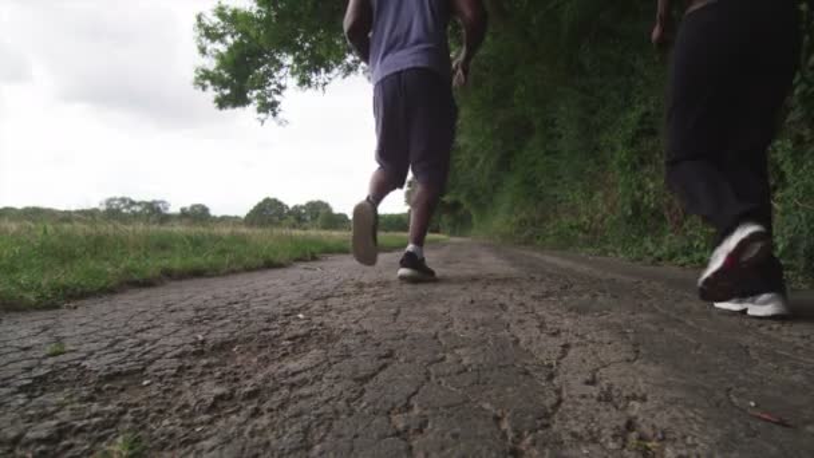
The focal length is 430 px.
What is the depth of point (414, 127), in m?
1.878
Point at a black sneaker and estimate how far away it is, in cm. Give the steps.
Location: (734, 263)
Edges: (704, 300), (762, 226)
Size in pixels = √((762 - 704)² + (300 - 226)²) = 94 px
Physical size ≈ 27.4 cm
Distance from the camera = focal length · physical size / size in pixels = 430 · 27.4 / 94 = 125.3 cm
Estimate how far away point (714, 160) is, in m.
1.386
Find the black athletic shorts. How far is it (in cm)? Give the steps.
Location: (415, 125)
Edges: (411, 68), (421, 182)
Size in pixels = √((421 - 411)² + (182 - 68)²) = 114 px
Physical size ≈ 50.2 cm
Distance from the camera = focal length · physical size / size in pixels = 430 · 50.2 / 114 = 189.4 cm
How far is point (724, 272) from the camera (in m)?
1.269
